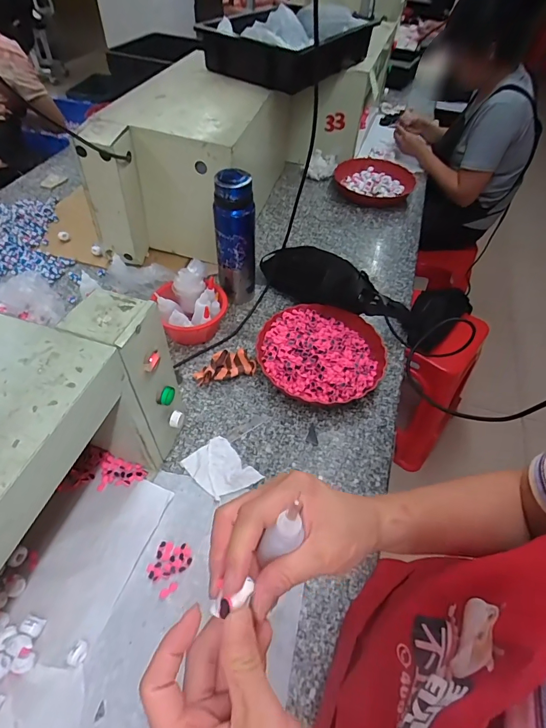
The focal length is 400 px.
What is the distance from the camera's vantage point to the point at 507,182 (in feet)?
4.23

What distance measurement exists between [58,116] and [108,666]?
6.230 ft

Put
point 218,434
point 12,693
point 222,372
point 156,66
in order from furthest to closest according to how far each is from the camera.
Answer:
1. point 156,66
2. point 222,372
3. point 218,434
4. point 12,693

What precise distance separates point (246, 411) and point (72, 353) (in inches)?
14.17

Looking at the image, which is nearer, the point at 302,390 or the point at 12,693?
the point at 12,693

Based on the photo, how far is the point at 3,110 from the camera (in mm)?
1383

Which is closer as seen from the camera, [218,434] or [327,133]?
[218,434]

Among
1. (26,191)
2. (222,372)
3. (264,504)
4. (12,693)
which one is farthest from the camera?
(26,191)

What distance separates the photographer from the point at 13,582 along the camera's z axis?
0.52m

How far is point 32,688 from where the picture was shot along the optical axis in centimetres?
46.1

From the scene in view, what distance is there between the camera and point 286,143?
124.0cm

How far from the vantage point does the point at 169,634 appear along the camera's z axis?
223 mm

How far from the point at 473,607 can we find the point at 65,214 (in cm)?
119.8

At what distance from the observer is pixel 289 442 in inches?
27.27

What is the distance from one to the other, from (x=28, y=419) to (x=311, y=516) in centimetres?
28.3

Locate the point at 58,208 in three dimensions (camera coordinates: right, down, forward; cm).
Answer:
(-58.9, -42.7, 109.2)

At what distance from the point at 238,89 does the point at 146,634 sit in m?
1.16

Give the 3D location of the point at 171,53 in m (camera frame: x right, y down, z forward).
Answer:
(-0.453, -1.379, 1.772)

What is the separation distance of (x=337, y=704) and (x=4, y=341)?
1.629 feet

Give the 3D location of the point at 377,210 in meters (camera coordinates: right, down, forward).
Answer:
(0.308, -0.452, 1.172)

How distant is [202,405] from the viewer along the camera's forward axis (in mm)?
735

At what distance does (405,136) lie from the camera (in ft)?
4.60

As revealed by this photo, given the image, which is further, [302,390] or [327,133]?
[327,133]
